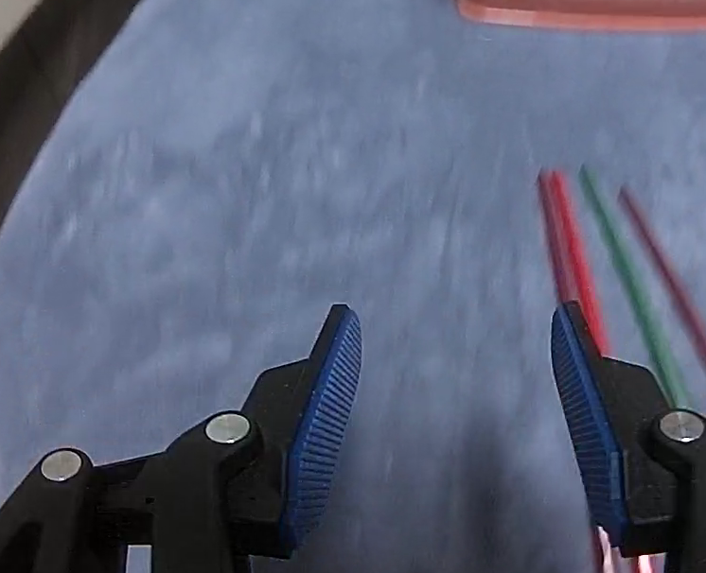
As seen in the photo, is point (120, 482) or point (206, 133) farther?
point (206, 133)

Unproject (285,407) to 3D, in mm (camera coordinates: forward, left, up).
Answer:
(95, 11, -20)

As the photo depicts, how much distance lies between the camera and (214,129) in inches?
11.17

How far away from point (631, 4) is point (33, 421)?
382 mm

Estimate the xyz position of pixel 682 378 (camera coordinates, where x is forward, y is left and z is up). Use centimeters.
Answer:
(20.3, -12.7, -4.2)

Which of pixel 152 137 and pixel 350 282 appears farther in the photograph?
pixel 152 137

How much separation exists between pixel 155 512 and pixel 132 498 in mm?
11

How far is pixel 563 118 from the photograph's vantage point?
269 mm

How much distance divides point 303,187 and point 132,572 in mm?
182

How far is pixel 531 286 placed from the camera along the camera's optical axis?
230mm

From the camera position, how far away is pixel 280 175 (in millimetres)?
267

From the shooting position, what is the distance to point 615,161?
25.4 centimetres

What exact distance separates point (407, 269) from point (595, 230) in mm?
84

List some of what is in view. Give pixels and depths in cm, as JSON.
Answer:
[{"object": "loose chopsticks", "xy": [621, 254], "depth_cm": 23.1}]

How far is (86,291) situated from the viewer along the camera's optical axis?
0.246 meters

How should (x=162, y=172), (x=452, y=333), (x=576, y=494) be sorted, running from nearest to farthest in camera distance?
(x=576, y=494) < (x=452, y=333) < (x=162, y=172)

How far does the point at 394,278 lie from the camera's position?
0.238 metres

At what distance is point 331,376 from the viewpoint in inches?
4.22
